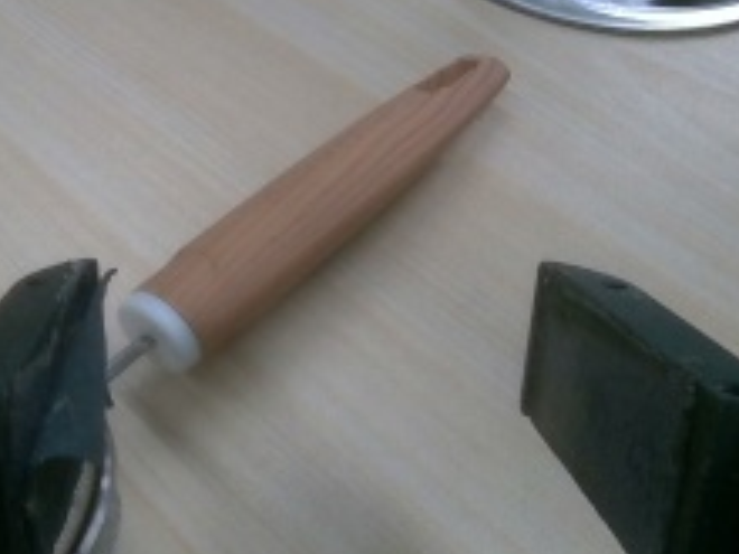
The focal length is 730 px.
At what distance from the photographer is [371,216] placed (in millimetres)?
169

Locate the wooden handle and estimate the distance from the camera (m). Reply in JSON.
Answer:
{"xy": [327, 199], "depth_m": 0.159}

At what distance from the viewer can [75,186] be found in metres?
0.175

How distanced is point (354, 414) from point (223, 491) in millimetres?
31

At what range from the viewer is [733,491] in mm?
75

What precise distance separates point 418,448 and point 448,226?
5.8 cm

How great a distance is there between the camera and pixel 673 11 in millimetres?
233

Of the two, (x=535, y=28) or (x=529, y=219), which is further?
(x=535, y=28)

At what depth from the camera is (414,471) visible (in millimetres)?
150

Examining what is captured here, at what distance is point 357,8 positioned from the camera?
22.6 cm

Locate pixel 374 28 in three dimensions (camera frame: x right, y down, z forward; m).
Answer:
(0.001, -0.075, 0.221)

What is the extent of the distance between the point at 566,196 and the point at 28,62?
153 mm

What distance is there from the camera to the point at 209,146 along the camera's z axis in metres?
0.188

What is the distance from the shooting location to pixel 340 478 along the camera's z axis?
0.481 ft

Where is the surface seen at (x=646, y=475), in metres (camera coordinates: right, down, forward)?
(0.028, 0.020, 0.081)

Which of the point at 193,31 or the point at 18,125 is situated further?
the point at 193,31

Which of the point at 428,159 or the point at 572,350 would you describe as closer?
the point at 572,350

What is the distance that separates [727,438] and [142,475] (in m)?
0.105
